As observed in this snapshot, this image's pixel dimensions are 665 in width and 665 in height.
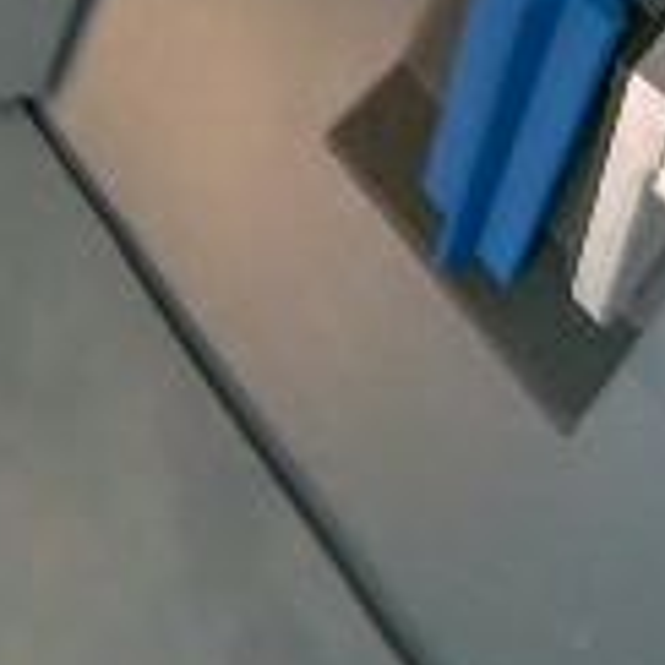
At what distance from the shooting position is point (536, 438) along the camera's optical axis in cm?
33.1

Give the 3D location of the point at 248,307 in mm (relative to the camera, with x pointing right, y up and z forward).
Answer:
(-39, 9, 395)

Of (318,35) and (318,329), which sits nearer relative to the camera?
(318,35)

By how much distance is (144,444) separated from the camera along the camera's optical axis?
394mm

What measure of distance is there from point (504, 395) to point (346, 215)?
0.284ft

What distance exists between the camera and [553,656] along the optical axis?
342mm

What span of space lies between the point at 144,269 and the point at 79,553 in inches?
4.17

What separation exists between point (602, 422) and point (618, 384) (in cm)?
1.3

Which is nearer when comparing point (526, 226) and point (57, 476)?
point (526, 226)

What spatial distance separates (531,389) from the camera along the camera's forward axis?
0.291 metres

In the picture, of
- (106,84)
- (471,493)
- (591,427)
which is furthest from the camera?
(106,84)

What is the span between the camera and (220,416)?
39.7cm

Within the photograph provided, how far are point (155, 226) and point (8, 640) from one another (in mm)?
151

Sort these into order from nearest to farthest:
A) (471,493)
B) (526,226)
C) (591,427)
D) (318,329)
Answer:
(526,226) → (591,427) → (471,493) → (318,329)

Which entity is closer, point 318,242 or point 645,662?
point 645,662

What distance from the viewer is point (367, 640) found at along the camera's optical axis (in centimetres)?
37.0

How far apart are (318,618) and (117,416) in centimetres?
11.4

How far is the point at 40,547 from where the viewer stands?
0.383m

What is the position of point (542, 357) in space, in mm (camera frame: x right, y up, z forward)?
(72, -6, 292)

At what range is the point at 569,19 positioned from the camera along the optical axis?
21.7 centimetres

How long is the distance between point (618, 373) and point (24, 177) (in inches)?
11.70

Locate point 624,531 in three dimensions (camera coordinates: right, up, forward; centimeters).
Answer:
(10.9, -5.5, 31.9)

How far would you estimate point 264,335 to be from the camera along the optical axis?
393 mm
